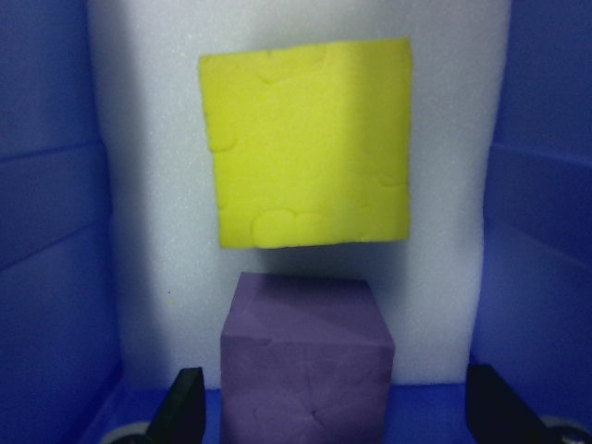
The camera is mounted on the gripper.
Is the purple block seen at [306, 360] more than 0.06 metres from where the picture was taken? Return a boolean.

True

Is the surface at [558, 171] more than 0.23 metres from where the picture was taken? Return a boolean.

False

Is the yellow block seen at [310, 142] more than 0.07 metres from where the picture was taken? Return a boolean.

True

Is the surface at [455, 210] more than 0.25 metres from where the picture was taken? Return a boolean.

False

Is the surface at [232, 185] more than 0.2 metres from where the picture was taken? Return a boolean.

False

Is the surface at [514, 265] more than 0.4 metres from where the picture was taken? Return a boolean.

False

